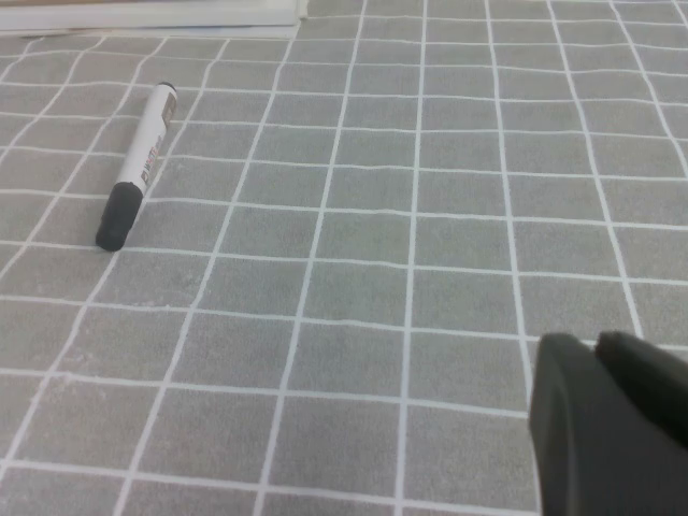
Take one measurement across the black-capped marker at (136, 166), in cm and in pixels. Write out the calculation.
Real size ≈ 1.5 cm
Endpoints: (124, 161), (151, 172)
Size in pixels = sqrt((151 - 124)^2 + (172 - 161)^2) = 29 px
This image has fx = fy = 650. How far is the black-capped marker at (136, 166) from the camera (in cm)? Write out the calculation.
Distance from the camera = focal length * real size / size in pixels = 650 * 1.5 / 29 = 33.6 cm
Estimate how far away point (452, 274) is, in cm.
30.2
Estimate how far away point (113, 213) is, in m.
0.327
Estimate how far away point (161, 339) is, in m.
0.280
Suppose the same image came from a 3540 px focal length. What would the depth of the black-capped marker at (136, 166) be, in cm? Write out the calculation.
Distance from the camera = focal length * real size / size in pixels = 3540 * 1.5 / 29 = 183.1 cm
